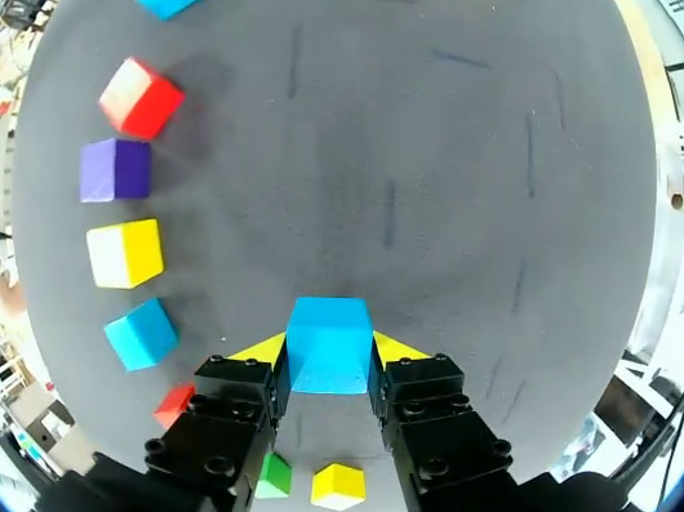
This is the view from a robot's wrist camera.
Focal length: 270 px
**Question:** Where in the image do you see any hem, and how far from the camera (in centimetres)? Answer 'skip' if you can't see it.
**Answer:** skip

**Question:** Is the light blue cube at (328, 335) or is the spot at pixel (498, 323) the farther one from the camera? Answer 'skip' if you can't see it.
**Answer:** spot at pixel (498, 323)

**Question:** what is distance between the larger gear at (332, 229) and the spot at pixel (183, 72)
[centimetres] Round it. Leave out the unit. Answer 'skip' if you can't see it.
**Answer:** skip

